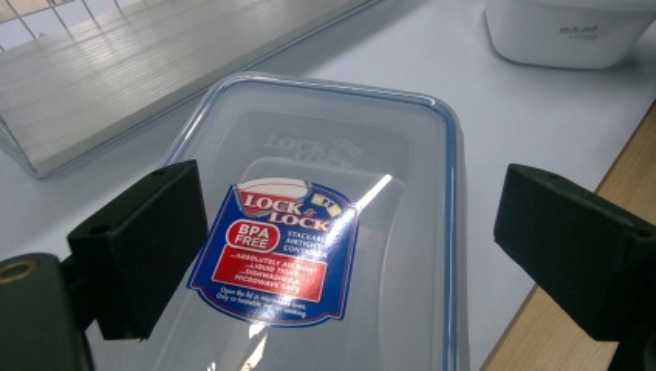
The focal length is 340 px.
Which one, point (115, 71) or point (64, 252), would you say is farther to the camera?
point (115, 71)

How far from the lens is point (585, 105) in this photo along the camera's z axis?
26.9cm

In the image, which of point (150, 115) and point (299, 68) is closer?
point (150, 115)

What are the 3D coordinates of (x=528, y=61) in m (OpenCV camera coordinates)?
(0.178, -0.111, 0.296)

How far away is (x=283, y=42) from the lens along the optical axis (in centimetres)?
30.0

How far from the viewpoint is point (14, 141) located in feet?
0.72

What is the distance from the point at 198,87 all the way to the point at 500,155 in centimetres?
23.1

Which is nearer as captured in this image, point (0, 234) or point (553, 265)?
point (553, 265)

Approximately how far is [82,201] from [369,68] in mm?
236

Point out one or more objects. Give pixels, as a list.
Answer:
- blue-red label (283, 251)
- clear lock-lid container (333, 232)

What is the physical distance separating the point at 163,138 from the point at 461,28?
0.972ft

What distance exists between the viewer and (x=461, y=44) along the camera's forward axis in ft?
1.04

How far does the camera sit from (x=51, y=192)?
21.3 centimetres

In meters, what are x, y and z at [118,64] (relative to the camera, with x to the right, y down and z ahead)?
(-0.171, -0.099, 0.271)

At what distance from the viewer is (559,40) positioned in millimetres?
275

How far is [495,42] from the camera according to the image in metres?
0.30

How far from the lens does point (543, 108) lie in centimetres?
26.5

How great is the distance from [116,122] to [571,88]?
35.9 cm
